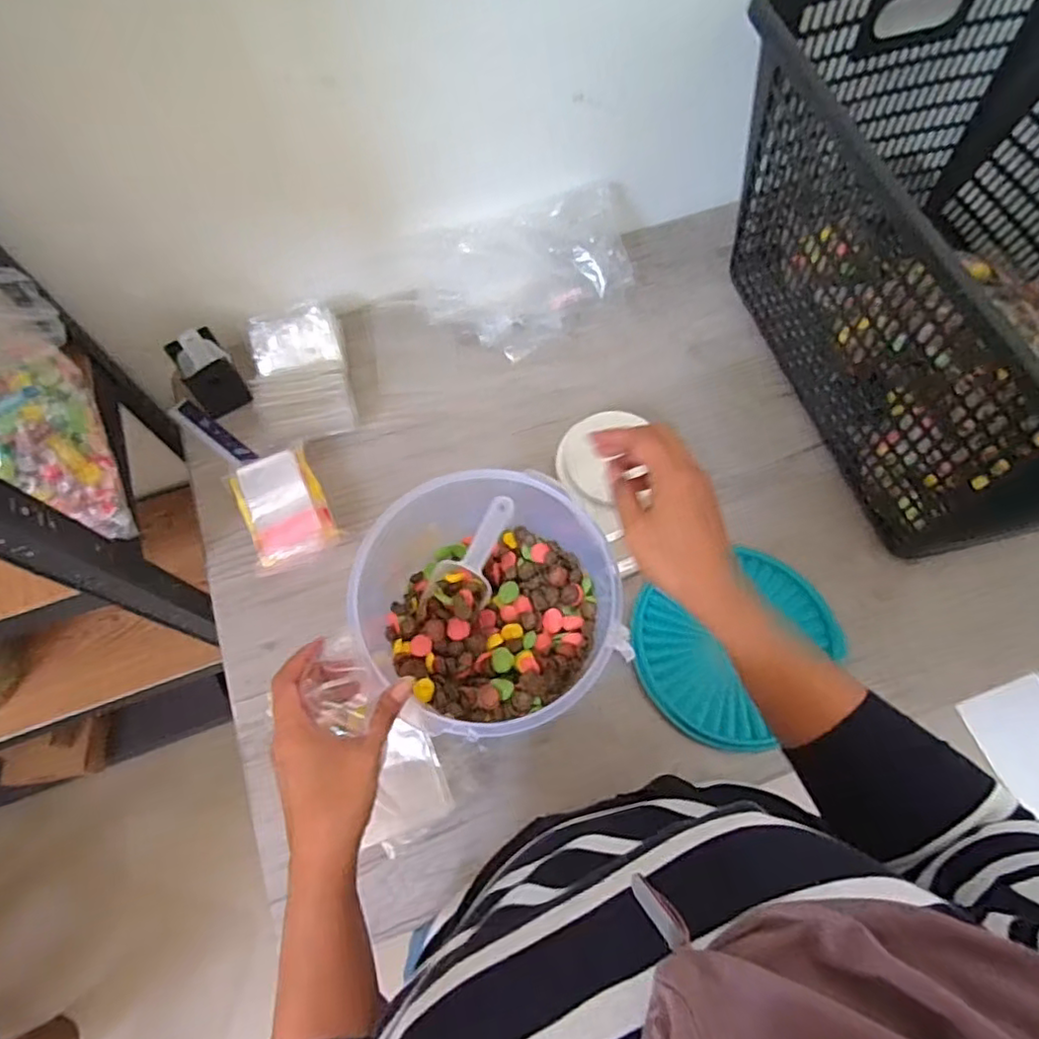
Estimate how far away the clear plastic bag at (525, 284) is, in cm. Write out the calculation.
Edge pixels: (423, 311), (625, 246)
Real size ~ 26.0 cm
Size in pixels = sqrt((625 - 423)**2 + (311 - 246)**2) = 212 px
Focal length ~ 620 px
Depth = focal length * real size / size in pixels = 620 * 26.0 / 212 = 76.0 cm
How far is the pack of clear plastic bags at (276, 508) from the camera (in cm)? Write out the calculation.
Edge pixels: (262, 457), (299, 557)
Real size ~ 11.5 cm
Size in pixels = sqrt((299 - 262)**2 + (557 - 457)**2) = 107 px
Depth = focal length * real size / size in pixels = 620 * 11.5 / 107 = 66.6 cm
